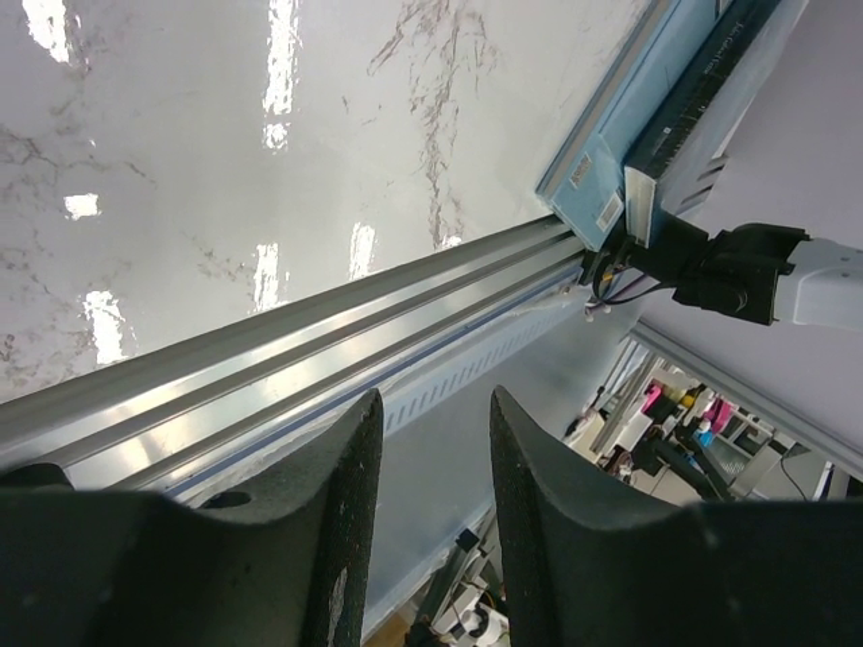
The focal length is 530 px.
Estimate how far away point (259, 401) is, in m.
0.23
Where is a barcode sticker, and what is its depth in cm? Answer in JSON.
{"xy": [612, 209], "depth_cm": 42.2}
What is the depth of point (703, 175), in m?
0.68
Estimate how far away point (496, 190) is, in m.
0.29
